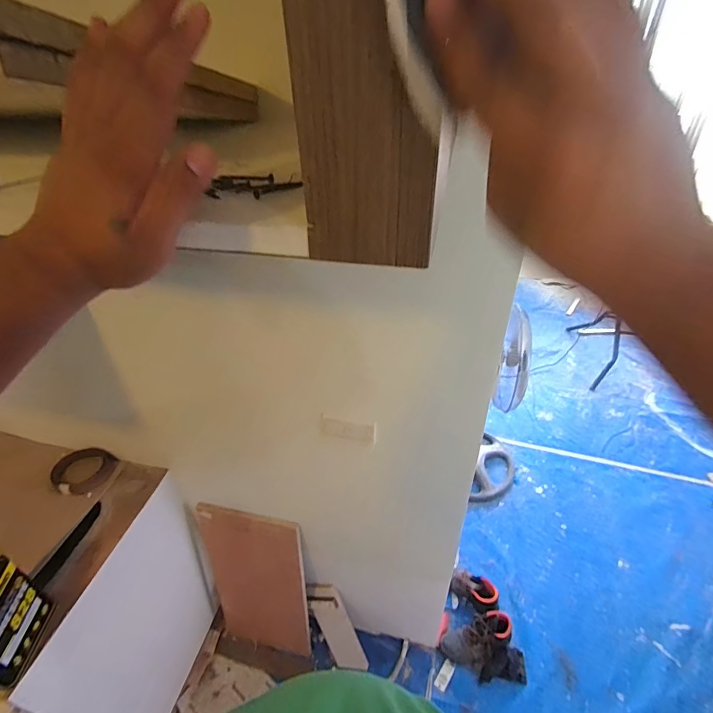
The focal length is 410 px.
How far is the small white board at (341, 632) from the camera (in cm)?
153.2
